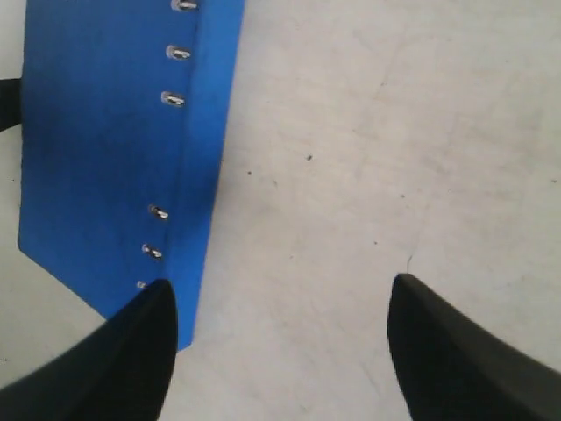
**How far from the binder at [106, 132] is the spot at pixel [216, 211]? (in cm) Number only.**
6.9

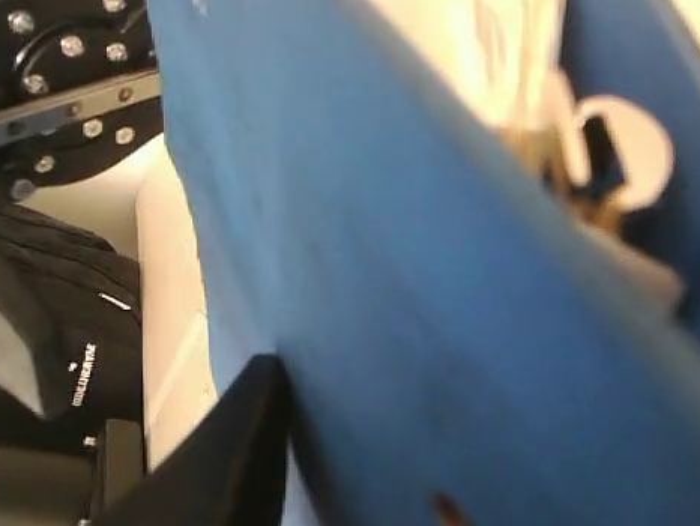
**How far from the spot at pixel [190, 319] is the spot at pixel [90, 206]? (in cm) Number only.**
33.2

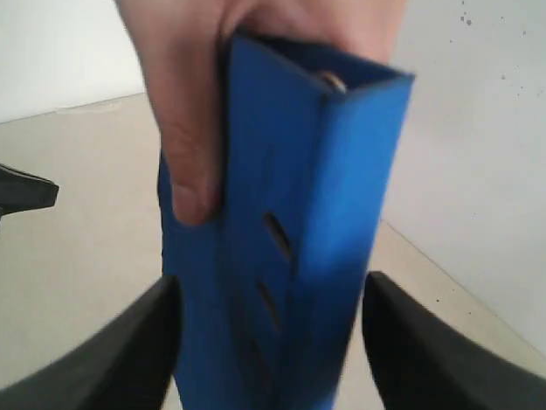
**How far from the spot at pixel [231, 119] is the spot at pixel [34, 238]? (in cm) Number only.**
60.2

